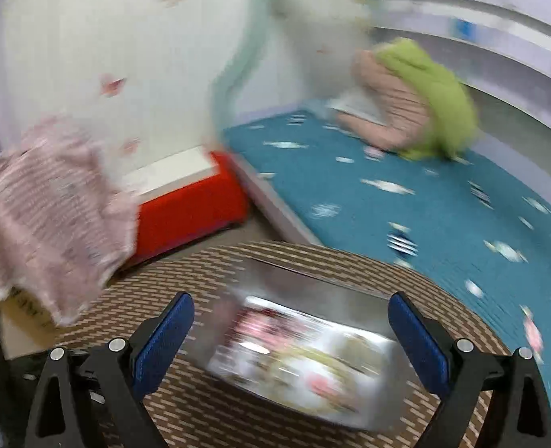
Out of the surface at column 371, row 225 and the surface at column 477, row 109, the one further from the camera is the surface at column 477, row 109.
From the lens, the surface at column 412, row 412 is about one hundred thirty-seven millimetres away.
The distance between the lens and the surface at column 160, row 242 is one thousand one hundred eleven millimetres.
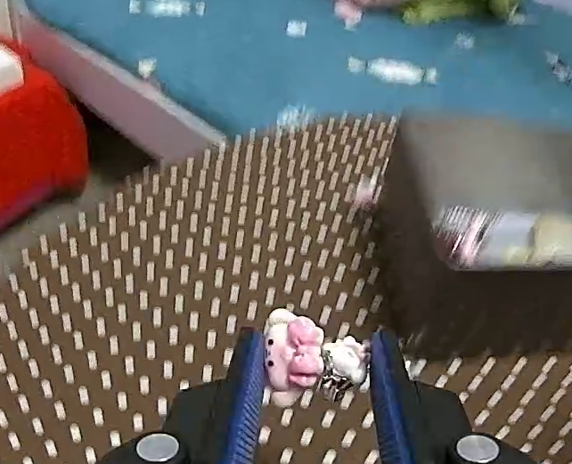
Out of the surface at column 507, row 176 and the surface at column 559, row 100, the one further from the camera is the surface at column 559, row 100.
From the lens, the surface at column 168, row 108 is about eight hundred ninety-eight millimetres away.
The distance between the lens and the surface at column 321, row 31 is one thousand eighty-one millimetres.
